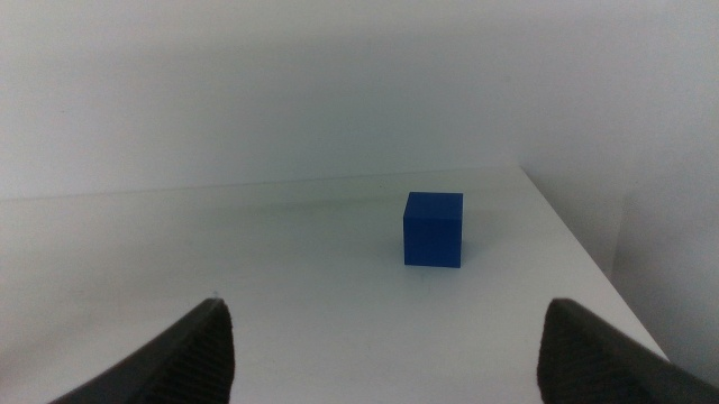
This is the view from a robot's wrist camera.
What depth does the camera see the spot at <413, 31> at?
57.7 cm

Find the real distance, not the image one, between the spot at <413, 31> and the spot at <285, 115>.
17.9 cm

Estimate the real-world distance between the spot at <105, 201> and the spot at <135, 37>.
21.0 cm

Is the gap between the camera and the spot at <349, 375> smaller than 55 cm?
yes

Next, the distance between the spot at <349, 375> and the spot at <663, 275>.
43.8 cm

How far back from the lens is the spot at <124, 273>?
48.9 cm

How far off is the spot at <105, 201> from whoever took this picture?
64.6 cm

Please tell me the depth of the spot at <663, 275> as seen from the camera.
59.2 cm

